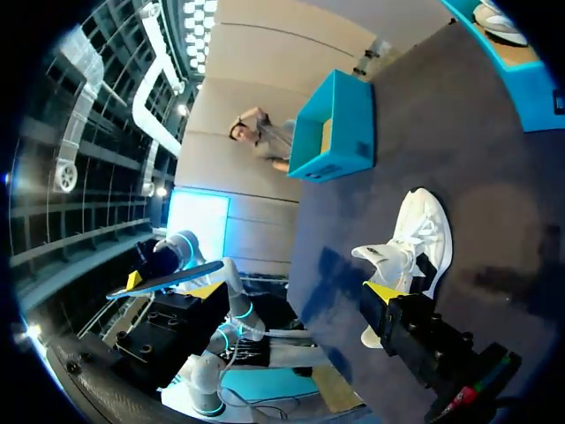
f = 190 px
depth excess of the surface at <146, 209> over the surface at <294, 194>:
2.5 m
closer to viewer the surface at <234, 93> vs the surface at <156, 199>:
the surface at <234, 93>
the surface at <287, 190> distance from lens:
2.1 m
z offset the surface at <228, 177> from the surface at <313, 355>:
0.8 m
the surface at <228, 177> distance from the surface at <294, 194>:
0.8 m
spatial distance the surface at <234, 93> to the surface at <287, 190>:
1.4 m
range the surface at <156, 199> to the surface at <146, 209>:
0.5 m
